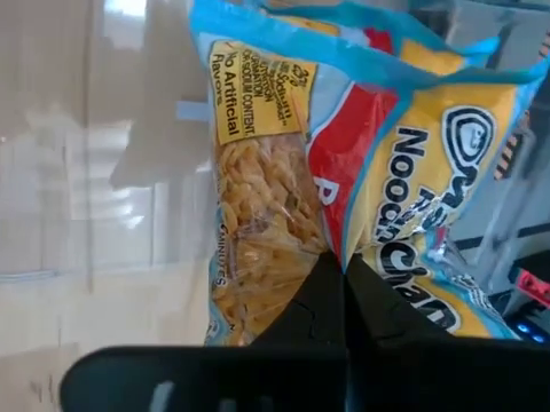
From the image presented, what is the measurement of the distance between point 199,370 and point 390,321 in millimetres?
42

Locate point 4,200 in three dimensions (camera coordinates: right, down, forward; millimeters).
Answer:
(-120, -2, 170)

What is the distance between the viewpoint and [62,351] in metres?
0.214

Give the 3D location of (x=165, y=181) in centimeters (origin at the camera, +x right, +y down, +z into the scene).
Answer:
(-5.8, -1.3, 20.2)

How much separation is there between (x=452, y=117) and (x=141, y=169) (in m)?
0.149

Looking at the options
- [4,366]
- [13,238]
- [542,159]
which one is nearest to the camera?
[13,238]

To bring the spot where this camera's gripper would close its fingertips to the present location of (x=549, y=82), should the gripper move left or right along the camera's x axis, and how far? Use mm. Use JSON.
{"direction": "right", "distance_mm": 1296}

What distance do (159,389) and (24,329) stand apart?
0.209 meters

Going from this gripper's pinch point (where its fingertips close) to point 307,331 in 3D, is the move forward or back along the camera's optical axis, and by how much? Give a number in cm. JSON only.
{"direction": "back", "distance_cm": 4.6}

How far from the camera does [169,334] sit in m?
0.245

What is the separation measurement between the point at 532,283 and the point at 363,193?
258.7cm

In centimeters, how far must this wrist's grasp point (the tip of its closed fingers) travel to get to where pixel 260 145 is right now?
4.3

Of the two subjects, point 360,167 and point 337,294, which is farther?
point 360,167

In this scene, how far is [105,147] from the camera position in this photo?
0.592 ft

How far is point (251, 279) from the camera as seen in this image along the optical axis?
10.7 centimetres

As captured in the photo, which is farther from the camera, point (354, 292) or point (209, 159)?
point (209, 159)

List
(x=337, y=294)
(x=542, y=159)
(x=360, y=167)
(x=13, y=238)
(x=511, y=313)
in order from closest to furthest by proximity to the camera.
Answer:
(x=337, y=294)
(x=360, y=167)
(x=13, y=238)
(x=542, y=159)
(x=511, y=313)

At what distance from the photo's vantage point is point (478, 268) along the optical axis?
6.583 feet

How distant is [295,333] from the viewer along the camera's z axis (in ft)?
0.202

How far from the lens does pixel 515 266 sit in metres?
2.195

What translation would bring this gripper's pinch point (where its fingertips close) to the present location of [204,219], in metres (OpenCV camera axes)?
(-0.059, -0.012, 0.114)

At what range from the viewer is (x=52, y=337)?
8.17 inches

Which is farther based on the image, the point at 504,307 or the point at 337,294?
the point at 504,307

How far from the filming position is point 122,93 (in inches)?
6.84

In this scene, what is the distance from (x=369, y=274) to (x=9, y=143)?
160mm

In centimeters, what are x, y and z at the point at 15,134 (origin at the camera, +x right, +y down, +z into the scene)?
(-11.0, -3.0, 16.2)

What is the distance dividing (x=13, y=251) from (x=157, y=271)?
0.071 metres
